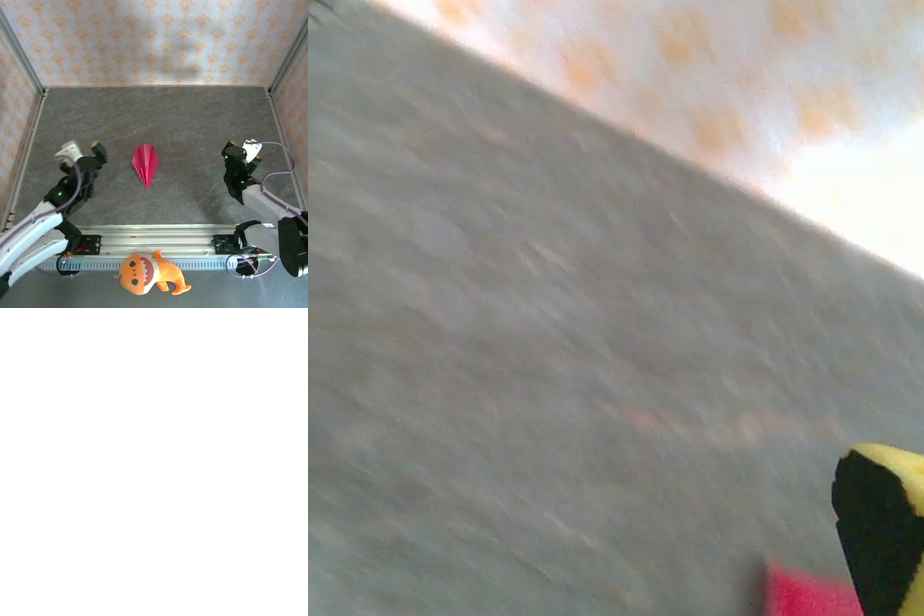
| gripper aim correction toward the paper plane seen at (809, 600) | right: 137 millimetres, down: 211 millimetres |
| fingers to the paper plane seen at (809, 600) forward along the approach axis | 125 millimetres |
